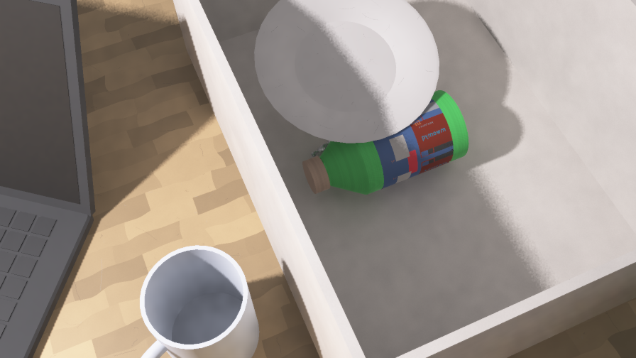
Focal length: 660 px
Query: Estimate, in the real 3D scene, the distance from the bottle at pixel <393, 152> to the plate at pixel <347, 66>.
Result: 91 mm.
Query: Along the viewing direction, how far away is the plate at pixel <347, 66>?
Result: 577 mm.
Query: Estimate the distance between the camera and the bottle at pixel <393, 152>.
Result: 544 mm.
